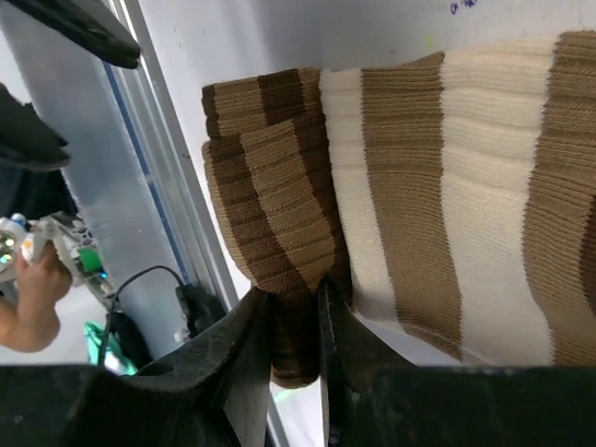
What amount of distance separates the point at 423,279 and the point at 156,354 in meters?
0.605

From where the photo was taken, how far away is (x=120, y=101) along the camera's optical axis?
0.972 ft

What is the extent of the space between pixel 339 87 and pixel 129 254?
43.4cm

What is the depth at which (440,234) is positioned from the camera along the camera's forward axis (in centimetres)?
10.3

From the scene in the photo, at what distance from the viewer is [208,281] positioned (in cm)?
29.6

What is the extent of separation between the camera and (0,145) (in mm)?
93

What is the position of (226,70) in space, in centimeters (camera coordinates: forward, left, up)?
(17.8, 2.9, 6.2)

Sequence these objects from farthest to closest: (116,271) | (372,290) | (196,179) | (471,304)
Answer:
(116,271) → (196,179) → (372,290) → (471,304)

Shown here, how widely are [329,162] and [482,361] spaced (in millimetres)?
67

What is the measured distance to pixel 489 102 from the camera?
8.2 cm

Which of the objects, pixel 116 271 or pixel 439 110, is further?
pixel 116 271

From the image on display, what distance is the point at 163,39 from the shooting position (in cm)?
21.7

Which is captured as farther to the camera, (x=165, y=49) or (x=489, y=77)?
(x=165, y=49)

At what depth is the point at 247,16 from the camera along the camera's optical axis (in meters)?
0.153

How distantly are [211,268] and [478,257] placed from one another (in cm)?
20.9

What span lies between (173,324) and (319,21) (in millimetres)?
387

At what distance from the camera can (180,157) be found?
0.841ft

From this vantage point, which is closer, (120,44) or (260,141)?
(120,44)

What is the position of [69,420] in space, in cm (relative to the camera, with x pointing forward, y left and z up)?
(3.3, 1.8, -1.5)

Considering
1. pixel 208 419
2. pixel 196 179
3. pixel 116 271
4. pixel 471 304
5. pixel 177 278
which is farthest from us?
pixel 116 271

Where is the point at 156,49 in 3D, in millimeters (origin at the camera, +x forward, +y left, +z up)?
(227, 73, 91)

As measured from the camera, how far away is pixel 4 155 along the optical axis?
0.309 feet

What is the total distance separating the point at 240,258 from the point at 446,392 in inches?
3.92
